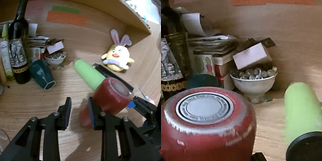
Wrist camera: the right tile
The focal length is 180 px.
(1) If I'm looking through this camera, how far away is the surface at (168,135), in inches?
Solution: 3.2 in from the camera.
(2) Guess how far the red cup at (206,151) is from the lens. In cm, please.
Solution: 7.8 cm, roughly.
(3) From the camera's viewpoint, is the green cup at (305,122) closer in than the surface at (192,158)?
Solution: No.
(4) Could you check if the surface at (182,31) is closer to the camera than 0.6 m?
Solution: Yes.
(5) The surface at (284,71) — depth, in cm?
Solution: Looks like 45.5 cm.
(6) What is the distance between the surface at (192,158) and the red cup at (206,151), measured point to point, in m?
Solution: 0.009 m or so.
